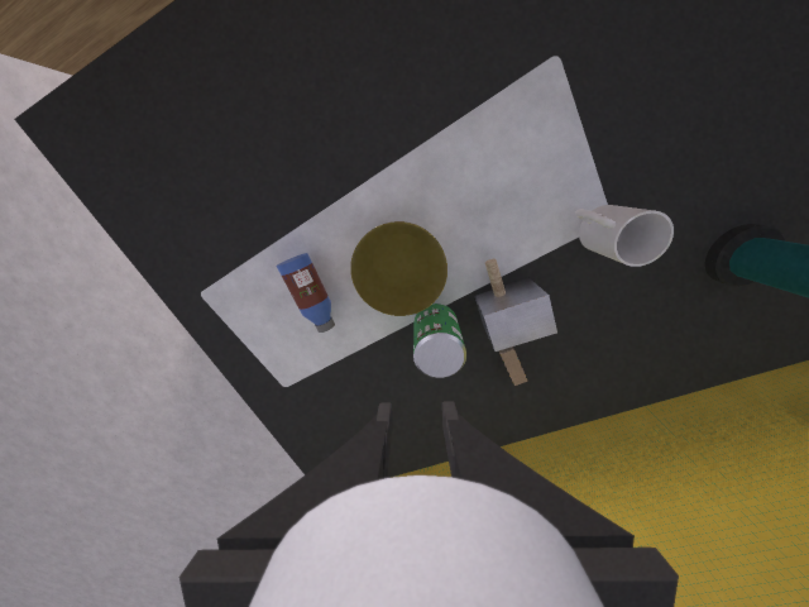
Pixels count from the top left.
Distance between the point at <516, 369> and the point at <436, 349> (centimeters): 19cm
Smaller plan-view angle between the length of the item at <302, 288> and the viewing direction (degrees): 24°
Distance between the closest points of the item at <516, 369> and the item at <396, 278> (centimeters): 16cm
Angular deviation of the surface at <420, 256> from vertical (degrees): 89°
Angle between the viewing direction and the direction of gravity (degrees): 23°
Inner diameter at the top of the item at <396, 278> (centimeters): 13cm
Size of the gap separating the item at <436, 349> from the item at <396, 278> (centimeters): 2cm
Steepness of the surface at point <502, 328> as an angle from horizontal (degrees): 0°
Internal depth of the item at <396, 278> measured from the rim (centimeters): 6cm
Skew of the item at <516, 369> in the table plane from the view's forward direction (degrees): 32°
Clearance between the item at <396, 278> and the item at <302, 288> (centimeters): 6cm
